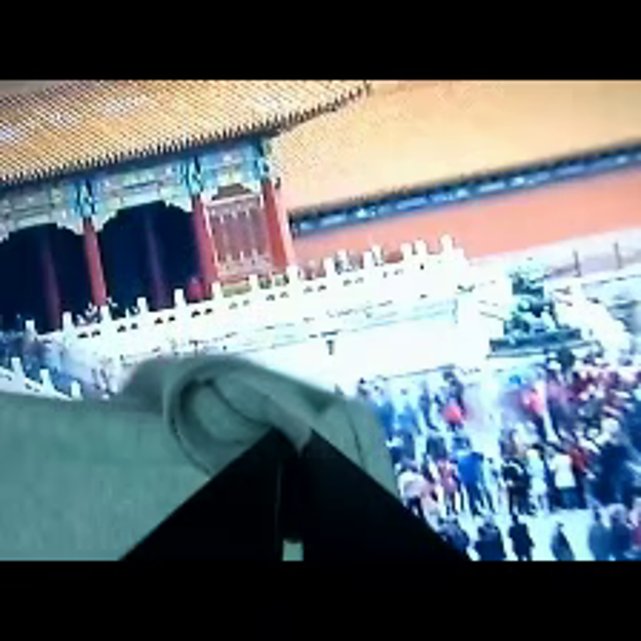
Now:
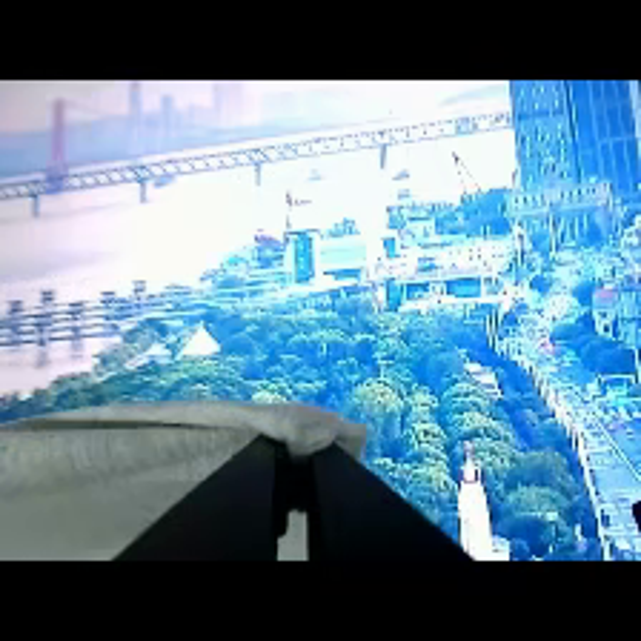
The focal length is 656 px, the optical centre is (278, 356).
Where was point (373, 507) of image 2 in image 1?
on the gripper
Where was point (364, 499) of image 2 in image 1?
on the gripper
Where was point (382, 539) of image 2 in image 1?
on the gripper
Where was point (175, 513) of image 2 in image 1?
on the gripper
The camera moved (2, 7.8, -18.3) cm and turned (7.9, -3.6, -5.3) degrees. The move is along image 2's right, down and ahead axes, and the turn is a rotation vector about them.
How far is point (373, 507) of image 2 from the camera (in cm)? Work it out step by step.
Same point in image 1: it moves with the camera, so can't triangulate
Depth by eye ~ 14.9 cm
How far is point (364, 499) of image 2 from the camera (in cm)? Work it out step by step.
Same point in image 1: it moves with the camera, so can't triangulate
Depth by eye ~ 15.3 cm
